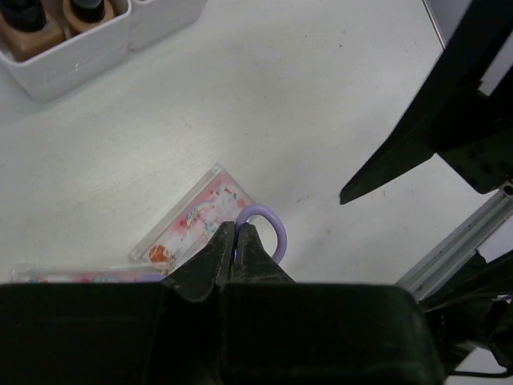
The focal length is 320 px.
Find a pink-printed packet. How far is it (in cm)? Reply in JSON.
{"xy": [214, 202], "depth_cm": 29.9}
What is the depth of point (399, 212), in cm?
41.0
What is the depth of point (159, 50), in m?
0.31
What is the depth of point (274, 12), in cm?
36.4
